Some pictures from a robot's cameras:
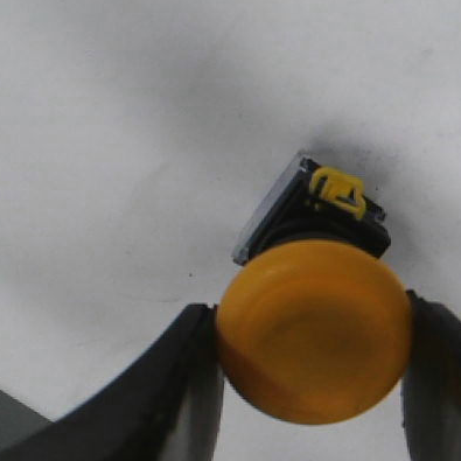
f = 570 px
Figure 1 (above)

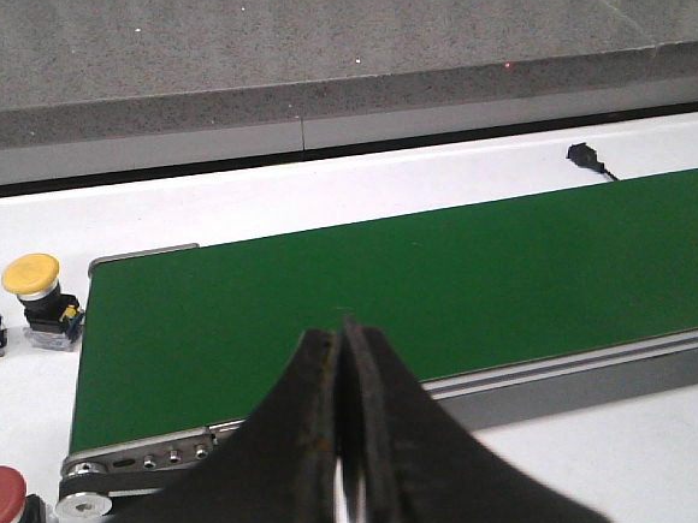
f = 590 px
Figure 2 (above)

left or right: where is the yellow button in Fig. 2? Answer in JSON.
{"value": "left"}
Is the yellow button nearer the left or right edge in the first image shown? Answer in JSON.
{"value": "right"}
